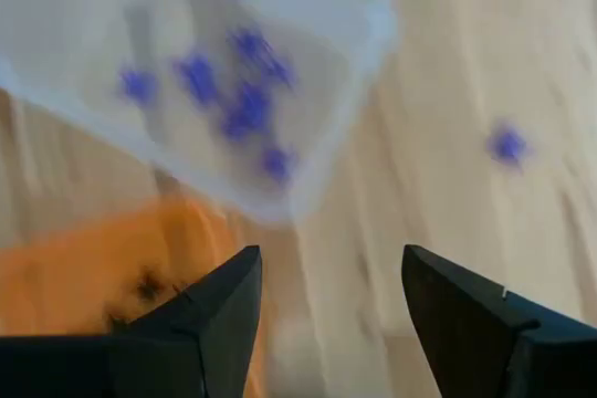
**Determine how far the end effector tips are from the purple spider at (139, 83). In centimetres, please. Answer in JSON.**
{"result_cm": 20.2}

